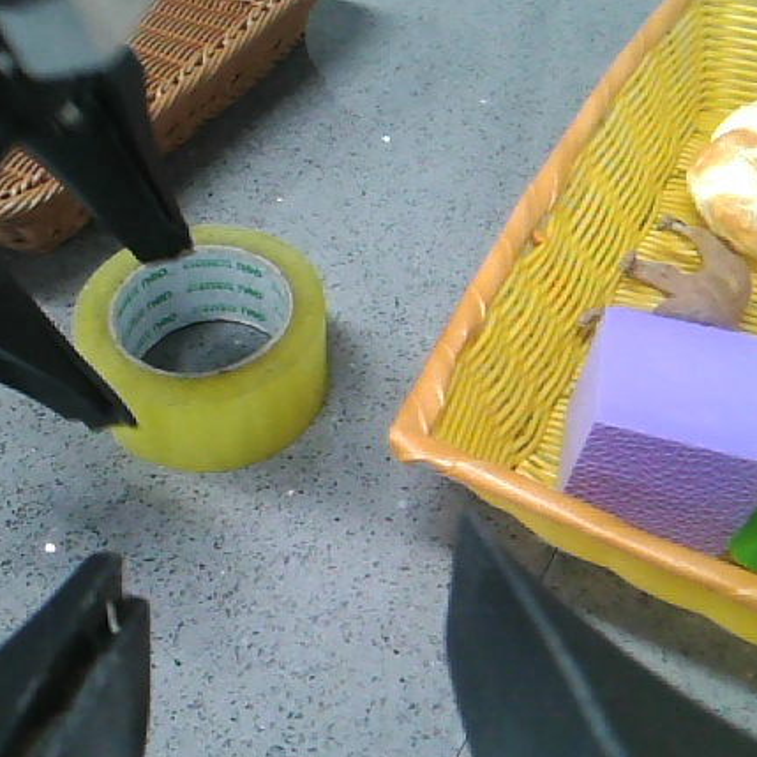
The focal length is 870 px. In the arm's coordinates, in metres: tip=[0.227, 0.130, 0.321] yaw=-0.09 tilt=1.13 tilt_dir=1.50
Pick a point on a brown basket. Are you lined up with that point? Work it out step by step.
Brown basket: at (247, 25)
Spot straight below the gripper: below the picture
Gap right in the picture: about -0.026 m
Gap up in the picture: about 0.433 m
Picture right, in the arm's axes = (cos(yaw), sin(yaw)) = (cos(-0.09), sin(-0.09)) = (0.996, -0.090)
Picture up, in the arm's axes = (-sin(yaw), cos(yaw)) = (0.090, 0.996)
Move = gap right * picture right + gap up * picture up = -0.026 * (0.996, -0.090) + 0.433 * (0.090, 0.996) = (0.013, 0.434) m
Goal = tip + move = (0.227, 0.130) + (0.013, 0.434) = (0.240, 0.564) m
Distance to move = sqrt(0.013^2 + 0.434^2) = 0.434 m
Lined up (within 0.02 m)? 0.434 >= 0.02, so no
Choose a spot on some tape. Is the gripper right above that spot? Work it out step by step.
Tape: at (223, 419)
Spot straight below the gripper: below the picture
Gap right in the picture: about -0.036 m
Gap up in the picture: about 0.175 m
Picture right, in the arm's axes = (cos(yaw), sin(yaw)) = (cos(-0.09), sin(-0.09)) = (0.996, -0.090)
Picture up, in the arm's axes = (-sin(yaw), cos(yaw)) = (0.090, 0.996)
Move = gap right * picture right + gap up * picture up = -0.036 * (0.996, -0.090) + 0.175 * (0.090, 0.996) = (-0.020, 0.178) m
Goal = tip + move = (0.227, 0.130) + (-0.020, 0.178) = (0.207, 0.308) m
Distance to move = sqrt((-0.020)^2 + 0.178^2) = 0.179 m
Lined up (within 0.02 m)? 0.179 >= 0.02, so no
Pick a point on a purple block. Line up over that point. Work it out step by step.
Purple block: at (674, 445)
Spot straight below the gripper: below the picture
Gap right in the picture: about 0.118 m
Gap up in the picture: about 0.123 m
Picture right, in the arm's axes = (cos(yaw), sin(yaw)) = (cos(-0.09), sin(-0.09)) = (0.996, -0.090)
Picture up, in the arm's axes = (-sin(yaw), cos(yaw)) = (0.090, 0.996)
Move = gap right * picture right + gap up * picture up = 0.118 * (0.996, -0.090) + 0.123 * (0.090, 0.996) = (0.129, 0.112) m
Goal = tip + move = (0.227, 0.130) + (0.129, 0.112) = (0.356, 0.242) m
Distance to move = sqrt(0.129^2 + 0.112^2) = 0.171 m
Lined up to begin with (within 0.02 m)? 0.171 >= 0.02, so no
